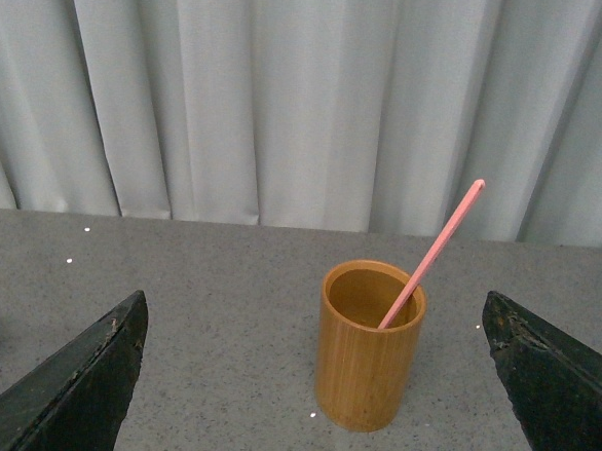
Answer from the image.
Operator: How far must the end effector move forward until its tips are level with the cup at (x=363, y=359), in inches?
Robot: ~5.4 in.
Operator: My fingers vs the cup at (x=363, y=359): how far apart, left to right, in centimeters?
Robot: Right 6.0 cm.
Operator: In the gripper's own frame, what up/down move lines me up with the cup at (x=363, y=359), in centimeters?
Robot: Down 18.5 cm.
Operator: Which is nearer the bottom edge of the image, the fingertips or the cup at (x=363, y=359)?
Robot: The cup at (x=363, y=359).
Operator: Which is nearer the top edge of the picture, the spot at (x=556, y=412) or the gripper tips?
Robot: The gripper tips.
